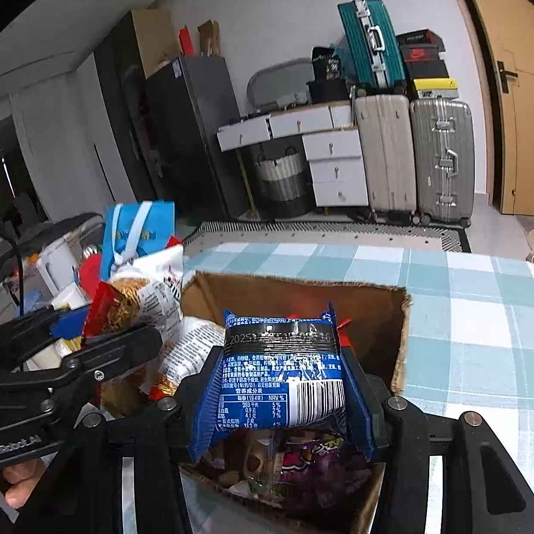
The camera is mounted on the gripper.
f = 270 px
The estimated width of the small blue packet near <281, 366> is 4.6 cm.
